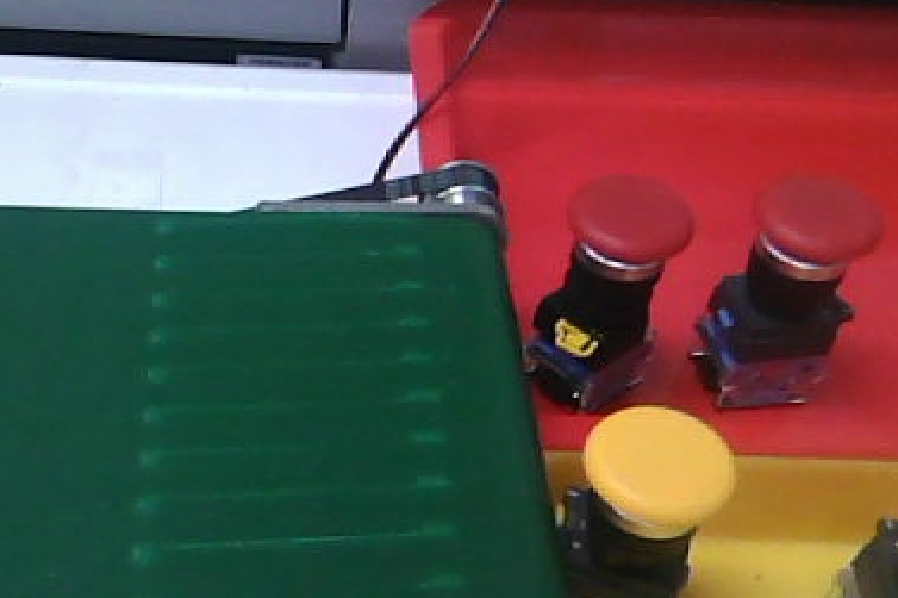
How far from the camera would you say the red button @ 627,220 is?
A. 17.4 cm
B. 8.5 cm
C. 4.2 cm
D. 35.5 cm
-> D
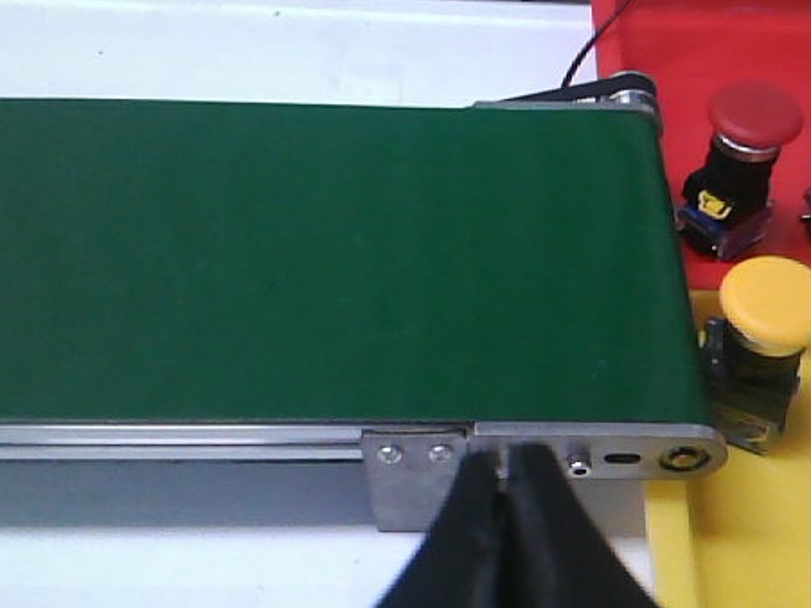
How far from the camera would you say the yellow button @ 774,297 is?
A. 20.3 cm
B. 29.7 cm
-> B
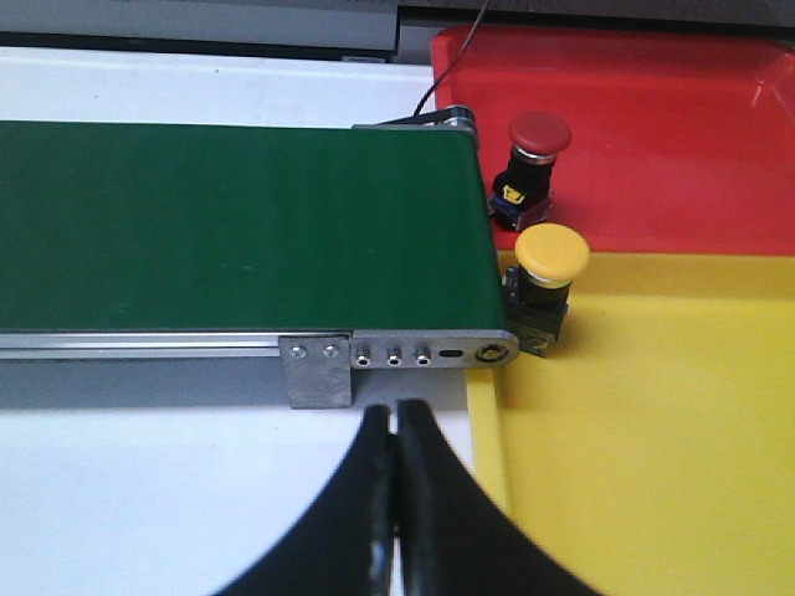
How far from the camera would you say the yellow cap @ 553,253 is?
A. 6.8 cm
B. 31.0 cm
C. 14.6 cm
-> B
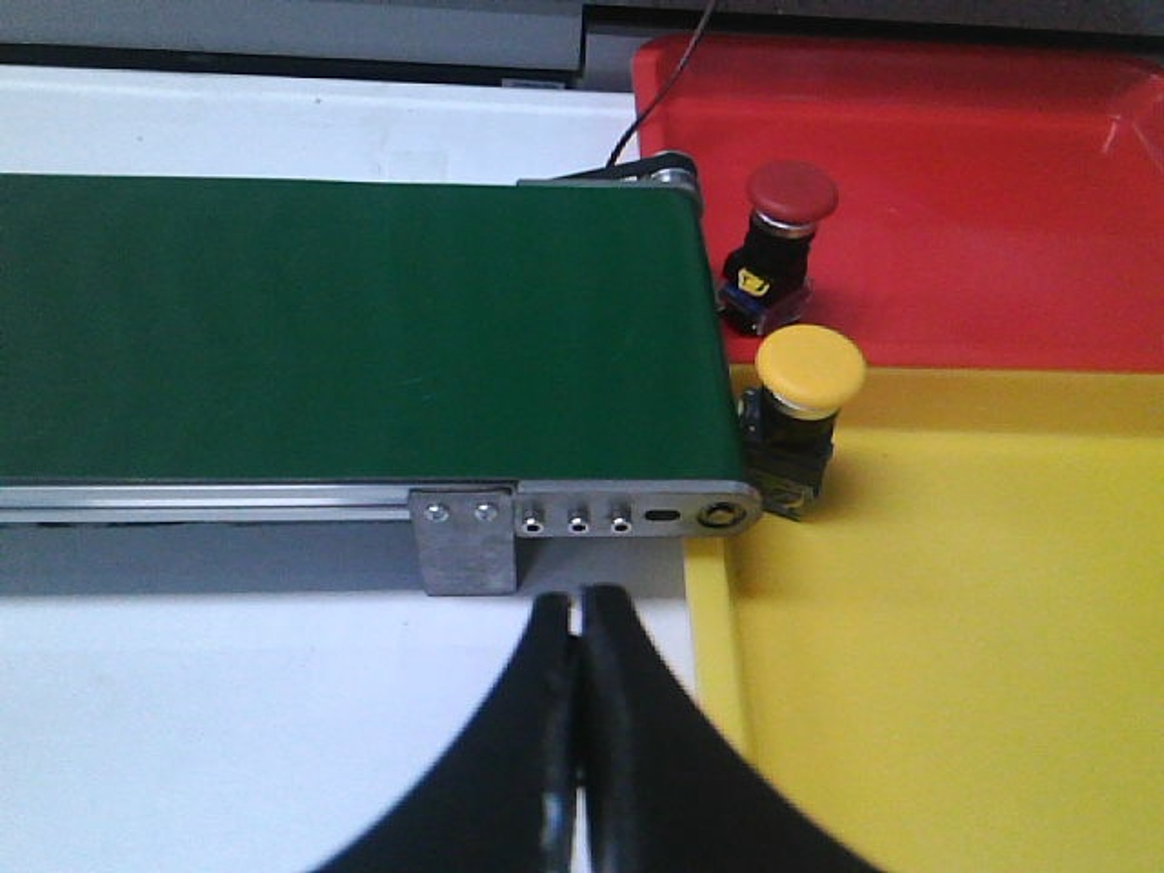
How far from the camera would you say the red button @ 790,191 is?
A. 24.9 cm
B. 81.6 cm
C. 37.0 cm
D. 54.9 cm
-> C
